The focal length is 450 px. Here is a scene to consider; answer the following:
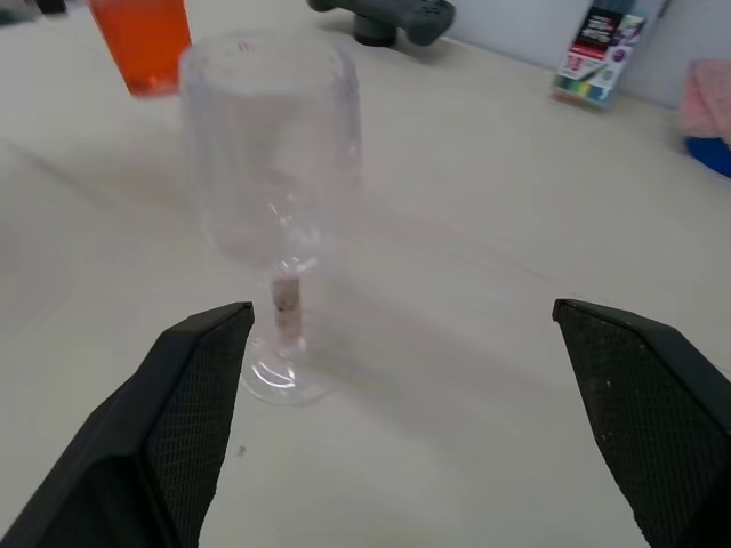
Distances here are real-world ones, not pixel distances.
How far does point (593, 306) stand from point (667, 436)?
0.033m

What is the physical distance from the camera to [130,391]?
0.210 ft

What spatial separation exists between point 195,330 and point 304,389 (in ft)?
0.607

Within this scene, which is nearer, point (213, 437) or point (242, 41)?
point (213, 437)

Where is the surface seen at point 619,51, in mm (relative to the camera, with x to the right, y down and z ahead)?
(296, -256, 510)

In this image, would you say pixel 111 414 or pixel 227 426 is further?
pixel 227 426

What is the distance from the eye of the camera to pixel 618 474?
79 mm

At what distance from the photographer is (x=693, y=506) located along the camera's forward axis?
0.061 metres

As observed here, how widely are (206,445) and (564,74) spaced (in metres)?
0.607

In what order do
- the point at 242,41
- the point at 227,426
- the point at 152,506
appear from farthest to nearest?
the point at 242,41 > the point at 227,426 > the point at 152,506

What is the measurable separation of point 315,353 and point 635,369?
0.213 m

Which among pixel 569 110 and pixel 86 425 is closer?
pixel 86 425

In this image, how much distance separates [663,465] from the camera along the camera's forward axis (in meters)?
0.067

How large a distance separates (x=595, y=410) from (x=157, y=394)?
78 millimetres

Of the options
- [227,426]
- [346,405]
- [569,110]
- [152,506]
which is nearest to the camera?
[152,506]

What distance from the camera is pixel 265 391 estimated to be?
0.252m

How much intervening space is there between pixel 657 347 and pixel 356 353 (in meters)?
0.211

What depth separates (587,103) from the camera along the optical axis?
0.544 m

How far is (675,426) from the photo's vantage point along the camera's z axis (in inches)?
2.54

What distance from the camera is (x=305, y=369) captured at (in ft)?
0.865

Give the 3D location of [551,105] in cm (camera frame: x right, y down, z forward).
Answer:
(23.4, -20.8, 55.1)

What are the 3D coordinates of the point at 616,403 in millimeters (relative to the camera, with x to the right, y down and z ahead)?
(45, 23, 80)

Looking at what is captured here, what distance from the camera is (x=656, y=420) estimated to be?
0.225 ft
